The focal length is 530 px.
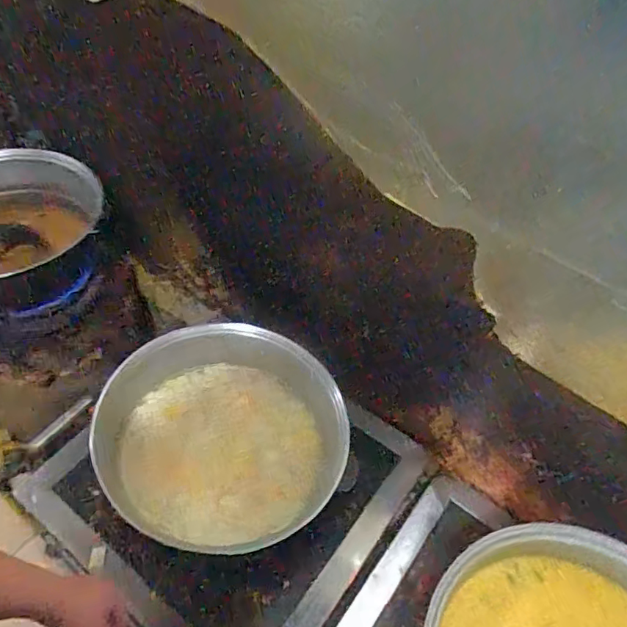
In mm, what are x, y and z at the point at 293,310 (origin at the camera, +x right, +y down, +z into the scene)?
(-40, -5, 989)

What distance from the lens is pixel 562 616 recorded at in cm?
84.6

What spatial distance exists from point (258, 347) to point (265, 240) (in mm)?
249

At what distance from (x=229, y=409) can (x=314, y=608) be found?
1.280 feet

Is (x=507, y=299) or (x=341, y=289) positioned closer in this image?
(x=507, y=299)

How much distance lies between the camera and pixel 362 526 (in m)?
1.047

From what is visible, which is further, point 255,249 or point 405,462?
point 405,462

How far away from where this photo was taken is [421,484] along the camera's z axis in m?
1.111

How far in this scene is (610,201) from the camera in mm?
714

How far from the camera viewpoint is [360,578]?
991 millimetres

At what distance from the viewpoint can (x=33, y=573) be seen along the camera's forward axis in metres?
0.533

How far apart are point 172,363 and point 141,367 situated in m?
0.064

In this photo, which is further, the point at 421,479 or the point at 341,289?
the point at 421,479

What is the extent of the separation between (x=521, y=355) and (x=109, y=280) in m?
0.767

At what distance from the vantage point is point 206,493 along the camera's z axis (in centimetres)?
95.8

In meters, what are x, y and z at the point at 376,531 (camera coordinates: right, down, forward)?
(0.124, 0.439, 1.056)

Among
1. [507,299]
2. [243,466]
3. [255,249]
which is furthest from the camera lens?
[243,466]

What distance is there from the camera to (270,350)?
1.023 metres

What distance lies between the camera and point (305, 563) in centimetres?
93.3

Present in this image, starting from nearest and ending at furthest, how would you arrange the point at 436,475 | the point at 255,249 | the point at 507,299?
the point at 507,299, the point at 255,249, the point at 436,475

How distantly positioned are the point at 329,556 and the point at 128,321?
24.86 inches

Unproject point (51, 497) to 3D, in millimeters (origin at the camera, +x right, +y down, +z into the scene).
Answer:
(-522, 367, 992)

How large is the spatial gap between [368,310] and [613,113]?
1.486 ft
